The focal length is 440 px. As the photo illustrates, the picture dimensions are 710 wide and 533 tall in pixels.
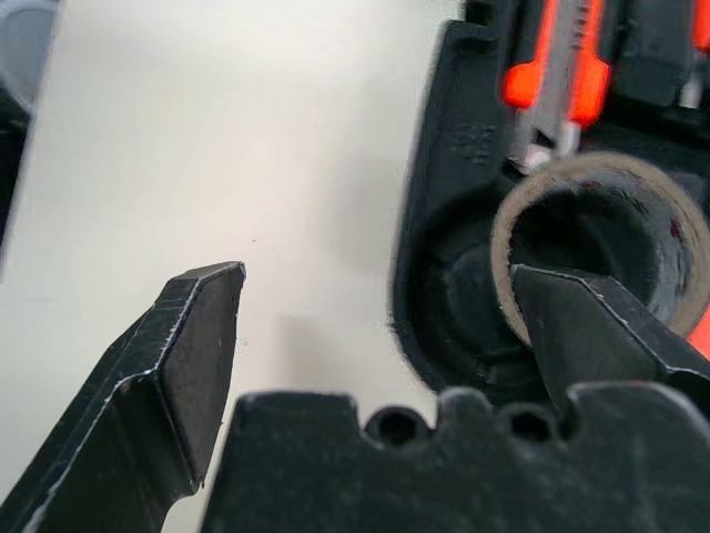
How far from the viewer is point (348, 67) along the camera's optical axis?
0.15m

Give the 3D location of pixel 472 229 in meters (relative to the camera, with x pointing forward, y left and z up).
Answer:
(0.123, -0.035, 0.009)

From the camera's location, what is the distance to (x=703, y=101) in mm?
123

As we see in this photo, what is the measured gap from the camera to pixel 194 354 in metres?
0.07

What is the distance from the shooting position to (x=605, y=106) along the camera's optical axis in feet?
0.41

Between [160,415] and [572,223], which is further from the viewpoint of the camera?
[572,223]

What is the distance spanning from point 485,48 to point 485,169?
0.03 metres

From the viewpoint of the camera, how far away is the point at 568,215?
0.12 meters

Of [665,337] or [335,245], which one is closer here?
[665,337]

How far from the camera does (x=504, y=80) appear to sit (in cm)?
12.2

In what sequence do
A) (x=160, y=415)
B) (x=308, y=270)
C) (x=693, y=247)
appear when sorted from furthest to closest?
(x=308, y=270) > (x=693, y=247) > (x=160, y=415)

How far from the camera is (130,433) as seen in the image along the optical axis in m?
0.06

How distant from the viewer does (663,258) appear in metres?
0.11

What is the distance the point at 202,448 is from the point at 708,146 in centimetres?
15.4

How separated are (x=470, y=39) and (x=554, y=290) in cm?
7.2

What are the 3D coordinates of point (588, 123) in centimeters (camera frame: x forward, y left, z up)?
(12.4, -6.9, 3.9)

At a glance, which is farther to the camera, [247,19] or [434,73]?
[247,19]

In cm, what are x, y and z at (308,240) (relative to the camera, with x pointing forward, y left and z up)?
(14.4, 1.2, 0.7)

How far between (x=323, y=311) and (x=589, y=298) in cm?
8.1

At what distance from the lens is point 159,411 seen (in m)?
0.06

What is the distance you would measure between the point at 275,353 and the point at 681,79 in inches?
5.56

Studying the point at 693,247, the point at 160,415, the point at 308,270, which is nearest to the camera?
the point at 160,415
